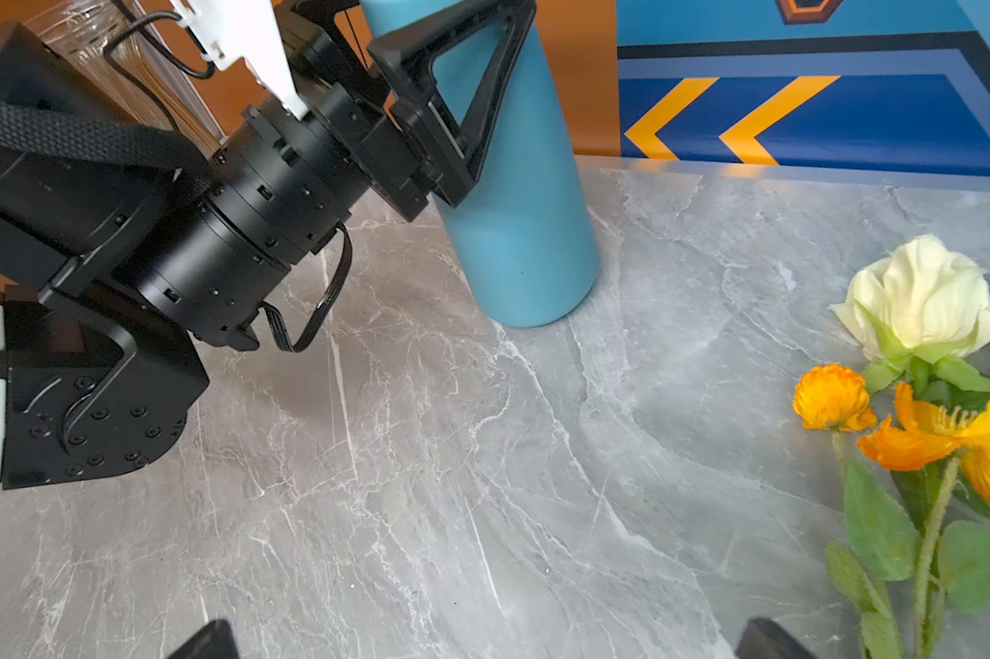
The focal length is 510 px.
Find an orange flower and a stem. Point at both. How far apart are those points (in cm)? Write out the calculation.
Orange flower: at (833, 402), depth ≈ 26.3 cm
Stem: at (953, 465), depth ≈ 21.0 cm
Gap in the image plane ≈ 2.4 cm
Depth gap = 26.3 - 21.0 = 5.3 cm
Total distance = √(gap in the image plane² + depth gap²) = √(2.4² + 5.3²) = 5.8 cm
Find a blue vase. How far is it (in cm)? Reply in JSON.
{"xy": [522, 233], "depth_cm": 30.6}
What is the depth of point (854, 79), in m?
0.369
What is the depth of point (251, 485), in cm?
35.8
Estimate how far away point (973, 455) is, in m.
0.208
